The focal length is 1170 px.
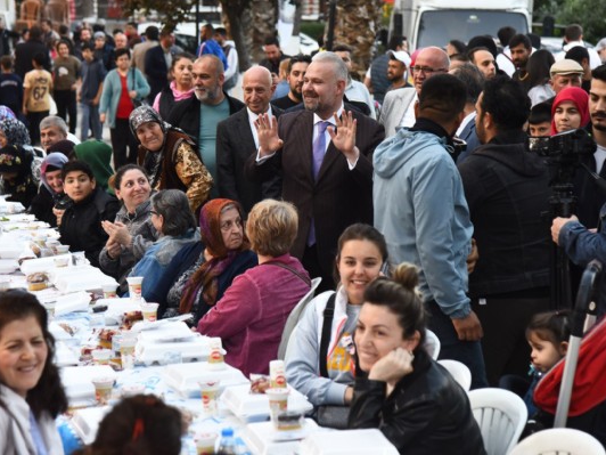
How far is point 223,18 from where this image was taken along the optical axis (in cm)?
2689

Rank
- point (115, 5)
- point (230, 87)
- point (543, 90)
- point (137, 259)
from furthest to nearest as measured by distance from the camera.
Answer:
1. point (115, 5)
2. point (230, 87)
3. point (543, 90)
4. point (137, 259)

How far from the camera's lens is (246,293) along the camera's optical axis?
548cm

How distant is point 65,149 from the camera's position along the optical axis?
9.71 m

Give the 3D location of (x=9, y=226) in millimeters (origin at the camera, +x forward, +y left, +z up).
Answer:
(8332, 2107, 8)

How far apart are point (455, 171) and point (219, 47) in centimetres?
1328

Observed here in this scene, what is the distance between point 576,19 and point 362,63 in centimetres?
1578

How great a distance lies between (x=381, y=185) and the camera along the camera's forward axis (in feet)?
18.2

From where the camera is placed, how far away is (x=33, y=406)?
12.6 feet

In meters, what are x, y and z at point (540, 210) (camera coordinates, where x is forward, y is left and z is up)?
(5.69, -1.15, 0.08)

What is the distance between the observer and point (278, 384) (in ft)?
13.8

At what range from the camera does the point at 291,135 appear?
691cm

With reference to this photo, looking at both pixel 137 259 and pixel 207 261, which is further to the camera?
pixel 137 259

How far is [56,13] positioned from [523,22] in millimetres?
28812

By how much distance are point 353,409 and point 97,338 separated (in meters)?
1.75

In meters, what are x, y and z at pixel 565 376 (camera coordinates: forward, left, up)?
(4.24, -0.95, -0.54)

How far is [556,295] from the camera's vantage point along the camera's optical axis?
212 inches

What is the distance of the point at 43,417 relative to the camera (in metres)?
3.87

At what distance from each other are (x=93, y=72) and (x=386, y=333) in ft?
50.0

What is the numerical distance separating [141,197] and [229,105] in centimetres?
143

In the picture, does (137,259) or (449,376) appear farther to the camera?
(137,259)

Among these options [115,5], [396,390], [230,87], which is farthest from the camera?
[115,5]

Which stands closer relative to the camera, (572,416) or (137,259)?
(572,416)
